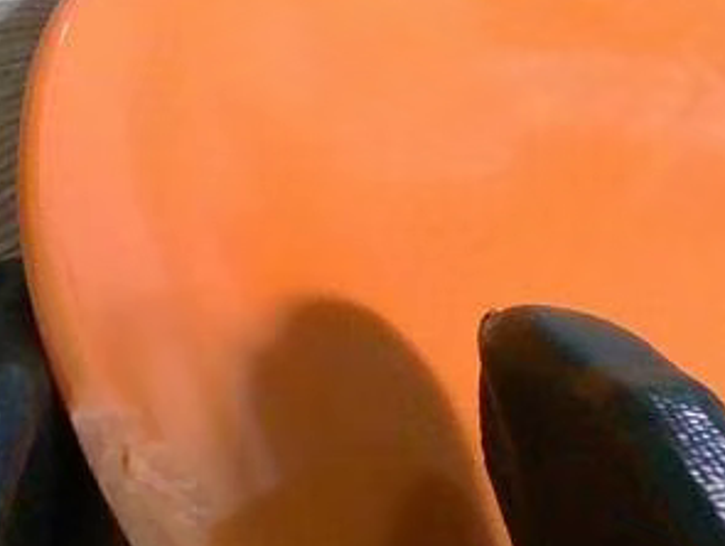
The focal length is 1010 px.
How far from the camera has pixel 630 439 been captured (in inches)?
2.94

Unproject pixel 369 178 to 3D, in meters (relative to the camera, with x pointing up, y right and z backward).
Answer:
(0.012, 0.001, -0.128)

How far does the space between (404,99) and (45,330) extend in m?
0.08

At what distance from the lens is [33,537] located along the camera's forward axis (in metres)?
0.07

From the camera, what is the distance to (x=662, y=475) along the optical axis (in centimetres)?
7.2

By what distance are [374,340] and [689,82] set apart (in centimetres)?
9.5

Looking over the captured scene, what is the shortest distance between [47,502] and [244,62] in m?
0.07

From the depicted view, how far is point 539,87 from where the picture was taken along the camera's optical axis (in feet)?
0.52

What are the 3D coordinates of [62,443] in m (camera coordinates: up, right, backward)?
(-0.013, -0.022, -0.072)

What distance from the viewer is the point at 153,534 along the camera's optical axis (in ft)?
0.23

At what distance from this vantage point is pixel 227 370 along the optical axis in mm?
90

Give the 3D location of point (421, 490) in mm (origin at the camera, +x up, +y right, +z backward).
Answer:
(-21, 6, -99)

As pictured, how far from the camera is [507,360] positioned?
0.295ft

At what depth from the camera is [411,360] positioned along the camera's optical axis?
11.2 centimetres

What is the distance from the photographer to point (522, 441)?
8.7cm

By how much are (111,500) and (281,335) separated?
3.3 centimetres

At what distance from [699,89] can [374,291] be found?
0.09 m

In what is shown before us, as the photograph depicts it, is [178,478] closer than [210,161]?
Yes

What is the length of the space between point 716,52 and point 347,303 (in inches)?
4.22
